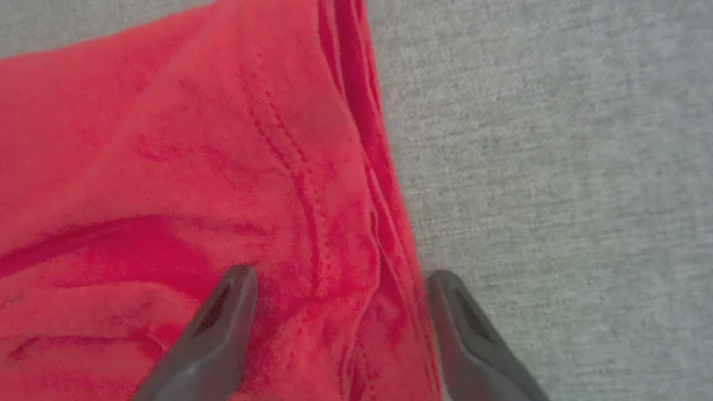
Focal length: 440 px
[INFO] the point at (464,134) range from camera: 10.4 centimeters
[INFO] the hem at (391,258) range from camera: 10.0 centimeters
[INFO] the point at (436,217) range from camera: 10.4 centimeters
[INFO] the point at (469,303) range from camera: 8.9 centimeters
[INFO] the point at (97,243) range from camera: 11.2 centimeters
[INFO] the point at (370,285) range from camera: 9.6 centimeters
